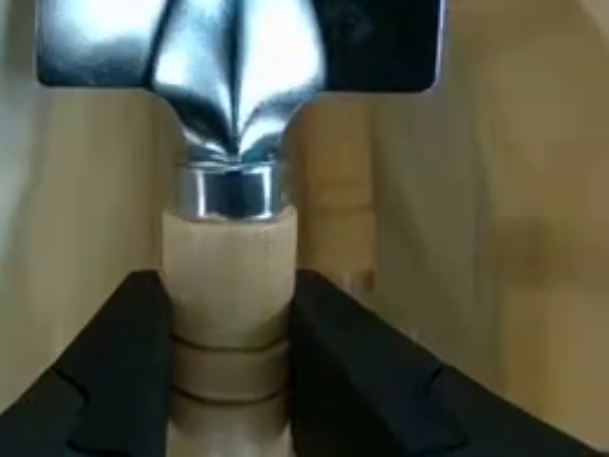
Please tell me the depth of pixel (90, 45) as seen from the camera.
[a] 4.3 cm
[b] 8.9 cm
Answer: b
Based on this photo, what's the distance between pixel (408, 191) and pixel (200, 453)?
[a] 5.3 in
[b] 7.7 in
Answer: a
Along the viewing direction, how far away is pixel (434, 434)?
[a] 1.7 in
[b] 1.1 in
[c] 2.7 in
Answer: c
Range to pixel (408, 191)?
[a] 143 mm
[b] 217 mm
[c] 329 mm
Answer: b
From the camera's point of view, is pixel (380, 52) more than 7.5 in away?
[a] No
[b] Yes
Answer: a
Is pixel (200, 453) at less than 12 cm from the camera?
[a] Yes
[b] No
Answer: a
